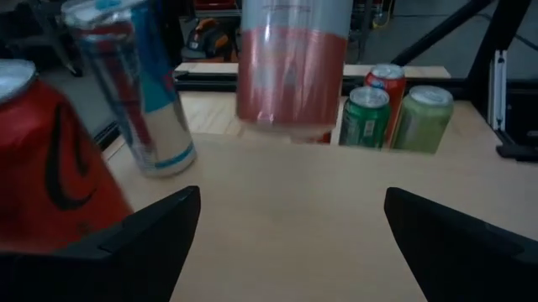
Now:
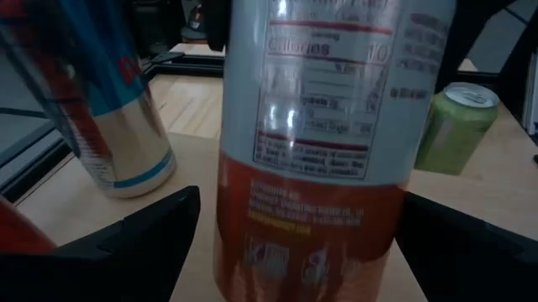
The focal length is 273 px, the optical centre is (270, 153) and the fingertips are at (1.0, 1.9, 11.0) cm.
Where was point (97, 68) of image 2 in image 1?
[148, 81]
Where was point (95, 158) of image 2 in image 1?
[143, 144]
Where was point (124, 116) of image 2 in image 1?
[163, 114]
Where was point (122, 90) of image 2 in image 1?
[163, 96]
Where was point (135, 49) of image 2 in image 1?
[171, 69]
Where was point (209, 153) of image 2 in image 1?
[221, 144]
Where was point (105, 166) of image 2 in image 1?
[150, 150]
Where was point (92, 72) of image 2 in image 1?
[146, 83]
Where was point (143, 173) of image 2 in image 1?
[175, 157]
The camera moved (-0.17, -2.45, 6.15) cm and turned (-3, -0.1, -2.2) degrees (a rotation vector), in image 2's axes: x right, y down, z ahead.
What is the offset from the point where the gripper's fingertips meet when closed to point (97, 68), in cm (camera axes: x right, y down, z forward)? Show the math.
In image 1: (148, 81)
Lens distortion: small
Corrected for the turn = (148, 81) rotated by (3, 0.1, 2.2) degrees = (150, 61)
Disparity in x = 150 - 97 = 53 px
Pixels from centre = 150 - 270 = -120 px
Depth = (focal length * move right - pixels from centre * move ahead) / disparity = (273 * (-0.17) - (-120) * 6.15) / 53 = (-46.41 - (-738)) / 53 = 691.59 / 53 = 13.0 cm
Right of the camera ~ -8.3 cm
Down from the camera ~ -4.2 cm
From the fingertips = (right, down, depth) - fingertips = (-8.3, -4.2, 13.0) - (1.0, 1.9, 11.0) = (-9.3, -6.1, 2.0) cm
Between the fingers? no
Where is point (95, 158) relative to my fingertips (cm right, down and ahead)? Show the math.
In image 1: (143, 144)
Lens distortion: small
Corrected for the turn = (143, 144) rotated by (3, 0.1, 2.2) degrees = (144, 125)
Disparity in x = 144 - 95 = 49 px
Pixels from centre = 144 - 270 = -126 px
Depth = (focal length * move right - pixels from centre * move ahead) / disparity = (273 * (-0.17) - (-126) * 6.15) / 49 = (-46.41 - (-774.9)) / 49 = 728.49 / 49 = 14.9 cm
Right of the camera ~ -9.7 cm
Down from the camera ~ 0.2 cm
From the fingertips = (right, down, depth) - fingertips = (-9.7, 0.2, 14.9) - (1.0, 1.9, 11.0) = (-10.7, -1.7, 3.9) cm
Between the fingers? no
